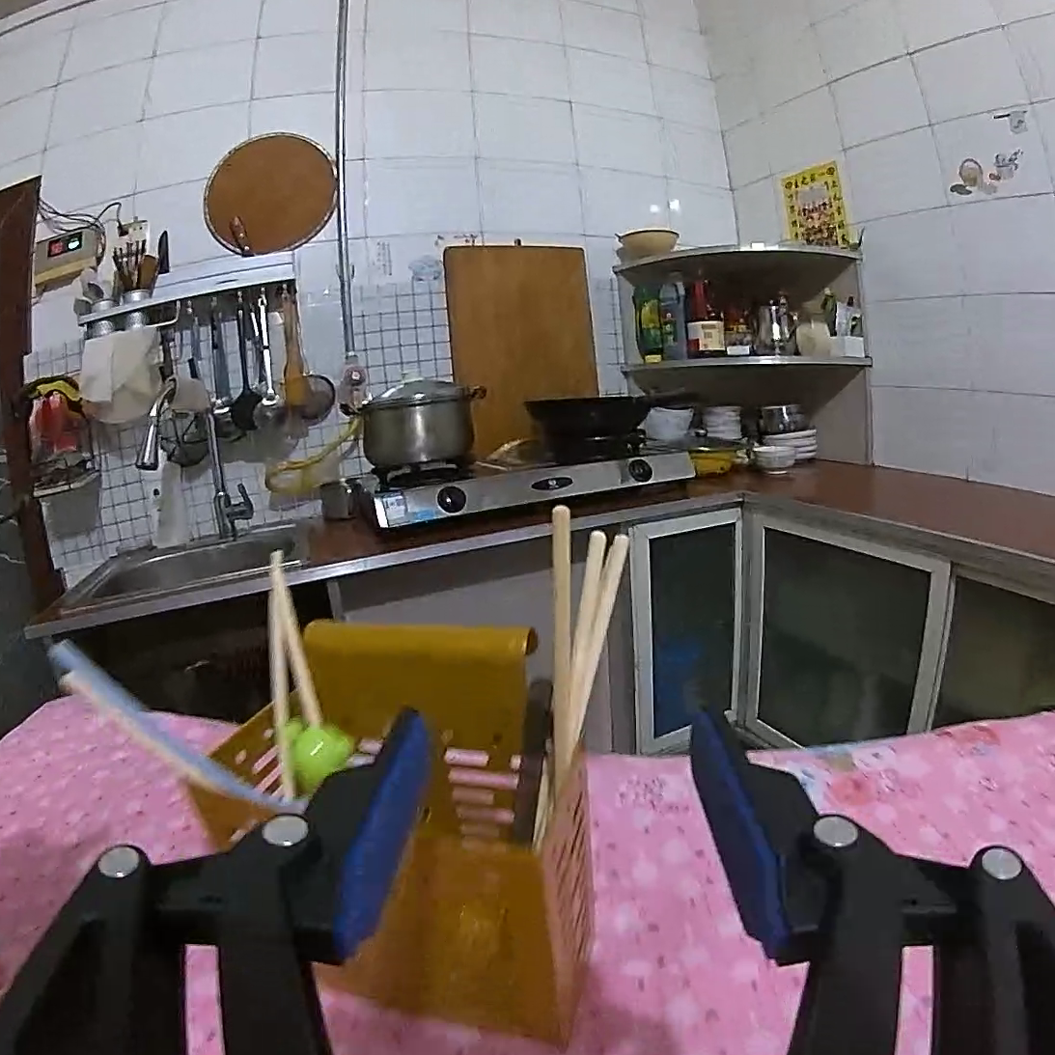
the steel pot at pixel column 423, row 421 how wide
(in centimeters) About 24 cm
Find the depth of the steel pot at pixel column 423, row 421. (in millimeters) About 1179 mm
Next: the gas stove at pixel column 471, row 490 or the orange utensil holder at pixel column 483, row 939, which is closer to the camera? The orange utensil holder
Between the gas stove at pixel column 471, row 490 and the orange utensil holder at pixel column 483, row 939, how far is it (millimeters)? About 1005 mm
